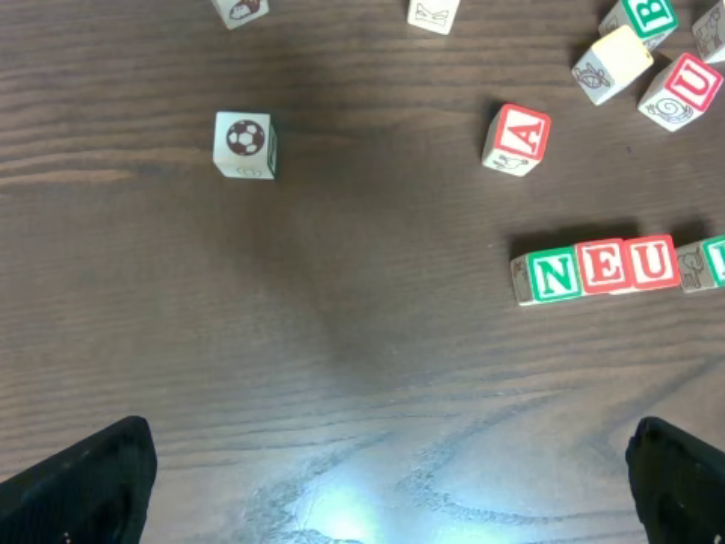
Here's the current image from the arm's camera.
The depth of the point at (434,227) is 30.6 cm.
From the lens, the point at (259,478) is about 28.6 cm away.
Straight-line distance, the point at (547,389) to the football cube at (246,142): 23.0 cm.
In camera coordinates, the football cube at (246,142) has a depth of 27.8 cm.
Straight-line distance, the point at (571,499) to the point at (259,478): 18.7 cm.
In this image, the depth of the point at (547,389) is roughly 29.6 cm.
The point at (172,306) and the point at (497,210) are 20.7 cm apart.
